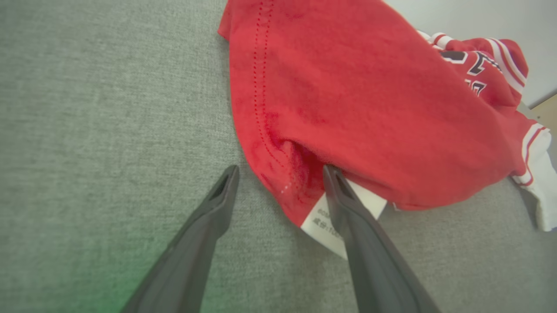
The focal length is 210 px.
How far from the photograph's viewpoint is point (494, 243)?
15.2cm

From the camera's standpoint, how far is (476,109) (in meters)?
0.11

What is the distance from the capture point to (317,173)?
0.11 metres

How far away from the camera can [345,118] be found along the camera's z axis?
0.11 m

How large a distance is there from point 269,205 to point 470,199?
165 mm

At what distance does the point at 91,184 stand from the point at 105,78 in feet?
0.17

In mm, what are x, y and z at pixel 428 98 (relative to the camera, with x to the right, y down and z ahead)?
(81, -37, 112)

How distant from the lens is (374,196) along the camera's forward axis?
3.97 inches

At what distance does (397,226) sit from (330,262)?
52 mm

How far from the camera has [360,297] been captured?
0.07 metres

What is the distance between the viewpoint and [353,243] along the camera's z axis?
0.07m

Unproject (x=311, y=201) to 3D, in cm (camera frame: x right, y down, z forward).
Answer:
(1.5, 1.7, 9.9)

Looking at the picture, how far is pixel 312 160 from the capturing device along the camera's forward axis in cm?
10.8

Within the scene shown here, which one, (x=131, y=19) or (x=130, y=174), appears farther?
(x=131, y=19)

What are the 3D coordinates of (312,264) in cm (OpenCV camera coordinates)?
(1.6, 4.6, 9.7)

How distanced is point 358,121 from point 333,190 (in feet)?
0.14

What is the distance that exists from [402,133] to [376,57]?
4.3cm

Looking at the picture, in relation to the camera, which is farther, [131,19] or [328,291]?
[131,19]

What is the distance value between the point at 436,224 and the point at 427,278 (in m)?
0.04

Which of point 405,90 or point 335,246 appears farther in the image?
point 405,90

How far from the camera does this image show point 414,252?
0.397 ft
